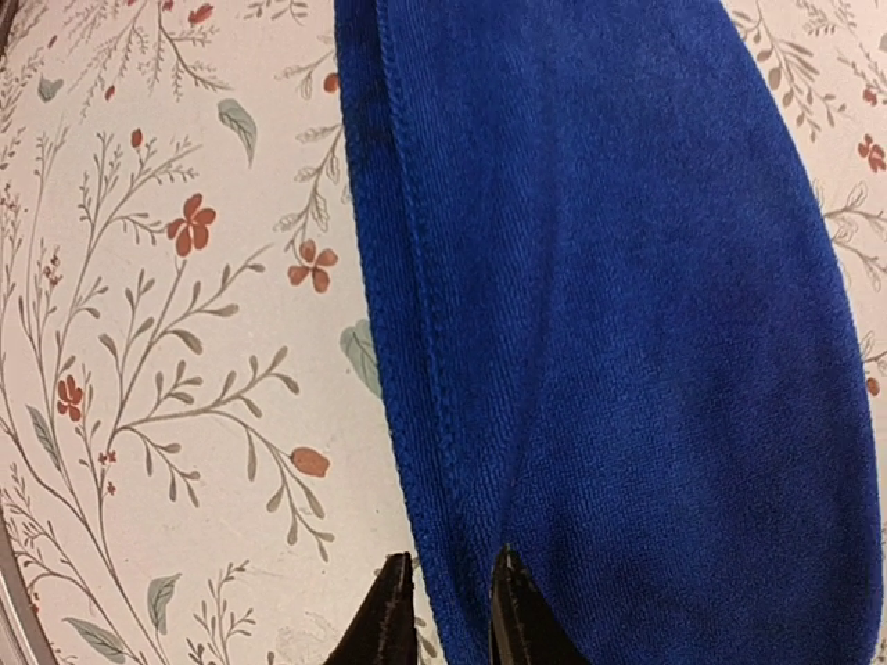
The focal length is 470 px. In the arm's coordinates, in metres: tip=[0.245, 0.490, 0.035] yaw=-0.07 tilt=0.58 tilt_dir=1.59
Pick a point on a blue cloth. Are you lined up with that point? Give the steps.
Blue cloth: pixel (624, 391)
Where the gripper would land: (456, 543)
Gap right in the picture ≈ 0.044 m
Gap up in the picture ≈ 0.038 m
Picture right, in the arm's axes = (cos(yaw), sin(yaw)) = (cos(-0.07), sin(-0.07)) = (0.998, -0.070)
Picture up, in the arm's axes = (-sin(yaw), cos(yaw)) = (0.070, 0.998)
Move = gap right · picture right + gap up · picture up = 0.044 · (0.998, -0.070) + 0.038 · (0.070, 0.998) = (0.047, 0.035) m
Goal = tip + move = (0.245, 0.490) + (0.047, 0.035) = (0.292, 0.525) m
Length of the move = √(0.047² + 0.035²) = 0.059 m
Lined up (within 0.02 m)? 0.059 ≥ 0.02, so no
